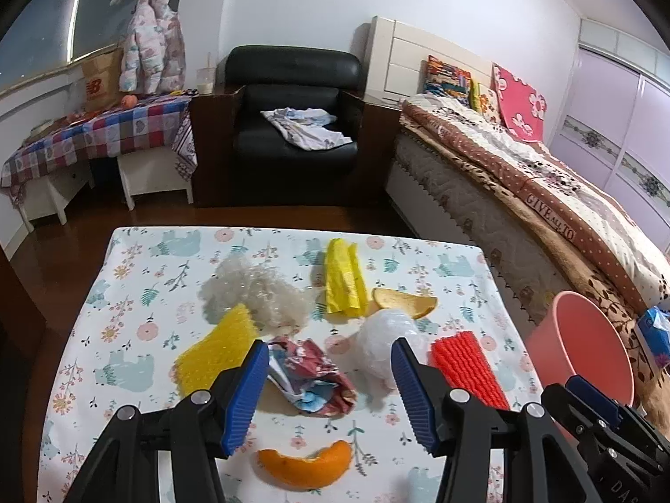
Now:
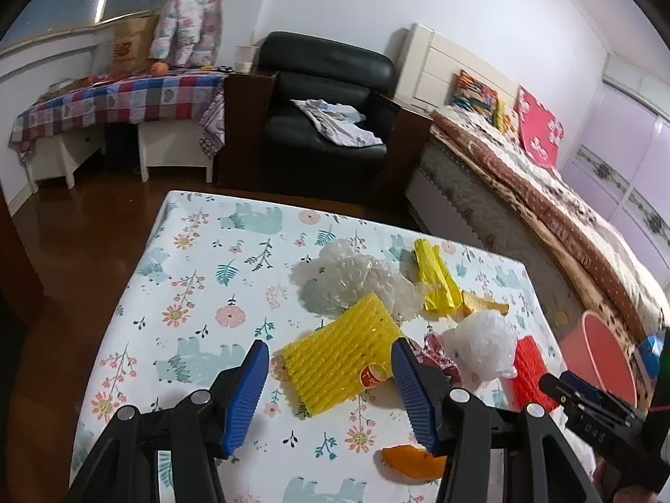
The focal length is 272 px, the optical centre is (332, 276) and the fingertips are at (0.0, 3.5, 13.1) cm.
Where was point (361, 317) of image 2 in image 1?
[226, 327]
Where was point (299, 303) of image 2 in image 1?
[202, 316]
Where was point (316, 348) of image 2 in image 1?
[197, 356]
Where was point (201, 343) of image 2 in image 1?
[125, 354]
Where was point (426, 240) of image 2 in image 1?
[340, 239]
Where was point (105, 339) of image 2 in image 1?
[63, 355]
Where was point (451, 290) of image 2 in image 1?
[358, 289]
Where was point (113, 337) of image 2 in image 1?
[68, 353]
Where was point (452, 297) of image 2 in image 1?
[359, 296]
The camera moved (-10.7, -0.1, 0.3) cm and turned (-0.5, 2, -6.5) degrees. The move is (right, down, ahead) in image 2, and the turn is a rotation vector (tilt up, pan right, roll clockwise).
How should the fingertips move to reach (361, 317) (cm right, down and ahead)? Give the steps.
Match in image 1: (226, 327)
Lens distortion: small
With the camera's turn undone = (226, 327) rotated by (0.5, -2, 6.5) degrees = (210, 312)
Parallax in x = 210 - 361 = -151 px
Pixels from centre = 210 - 332 = -122 px
Depth = (focal length · move right - pixels from centre · move ahead) / parallax = (272 · (-10.7) - (-122) · 0.3) / (-151) = (-2910.4 - (-36.6)) / (-151) = -2873.8 / (-151) = 19.0 cm
Right of the camera = (x - centre x) · depth / focal length = (361 - 332) · 19.0 / 272 = 2.0 cm
Down from the camera = (y - centre y) · depth / focal length = (317 - 276) · 19.0 / 272 = 2.9 cm
Offset = (right, down, depth) - fingertips = (2.0, 2.9, 19.0) - (0.0, 3.5, 13.1) = (2.0, -0.6, 5.9) cm
Between the fingers? no
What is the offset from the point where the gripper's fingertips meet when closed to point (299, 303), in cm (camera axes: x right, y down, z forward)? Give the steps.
Match in image 1: (202, 316)
Lens distortion: too large to triangulate
Depth ≈ 22.9 cm
Right of the camera = (x - centre x) · depth / focal length = (299 - 332) · 22.9 / 272 = -2.8 cm
Down from the camera = (y - centre y) · depth / focal length = (303 - 276) · 22.9 / 272 = 2.3 cm
Offset = (right, down, depth) - fingertips = (-2.8, 2.3, 22.9) - (0.0, 3.5, 13.1) = (-2.8, -1.2, 9.8) cm
Between the fingers? no
